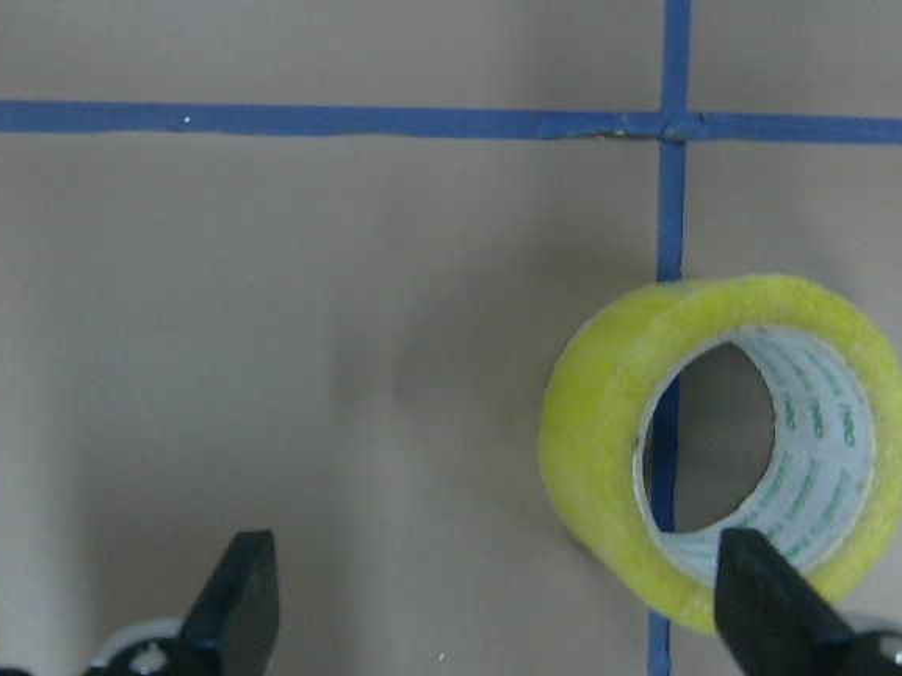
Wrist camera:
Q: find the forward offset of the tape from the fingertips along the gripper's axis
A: 7.6 centimetres.
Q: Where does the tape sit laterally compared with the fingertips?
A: 11.1 centimetres to the right.
